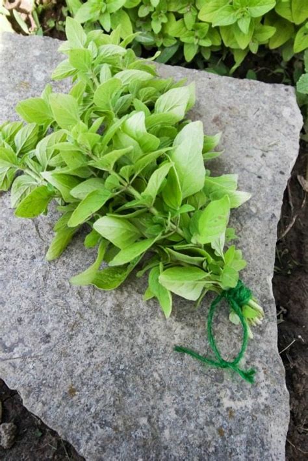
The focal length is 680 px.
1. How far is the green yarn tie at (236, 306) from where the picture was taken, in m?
Somewhere near 0.371 m.
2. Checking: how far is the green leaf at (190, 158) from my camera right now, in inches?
Close to 13.9 in.
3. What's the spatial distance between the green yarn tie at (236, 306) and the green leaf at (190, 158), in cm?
Best guess: 8.5 cm.
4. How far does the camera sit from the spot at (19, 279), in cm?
About 38.9 cm from the camera.
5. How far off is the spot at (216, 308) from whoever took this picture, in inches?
The camera is 15.1 in from the spot at (216, 308).
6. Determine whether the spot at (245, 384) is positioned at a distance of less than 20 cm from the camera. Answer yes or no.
No.
